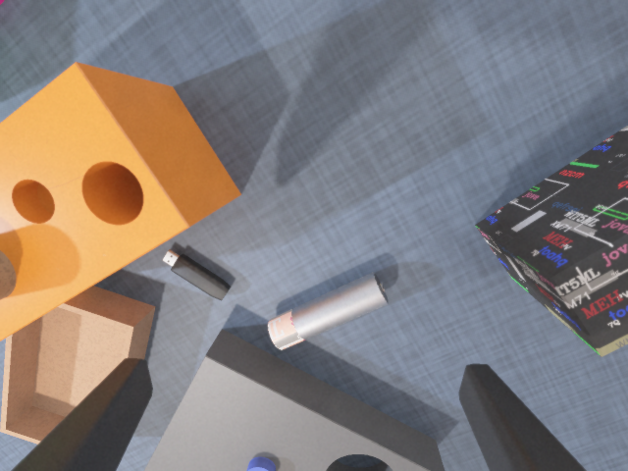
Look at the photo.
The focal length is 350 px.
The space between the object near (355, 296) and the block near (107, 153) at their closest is 7 centimeters.
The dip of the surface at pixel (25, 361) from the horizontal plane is 90°.
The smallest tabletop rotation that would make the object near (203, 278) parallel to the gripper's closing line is 33°.
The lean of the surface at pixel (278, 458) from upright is 89°.
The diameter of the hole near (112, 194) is 2 centimeters.
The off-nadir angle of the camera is 17°.
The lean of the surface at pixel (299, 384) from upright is 0°.
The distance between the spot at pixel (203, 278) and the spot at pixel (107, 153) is 9 centimeters.
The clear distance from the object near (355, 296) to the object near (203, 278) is 3 centimeters.
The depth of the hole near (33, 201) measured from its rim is 1 centimeter.
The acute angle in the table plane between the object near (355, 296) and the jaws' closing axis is 30°.
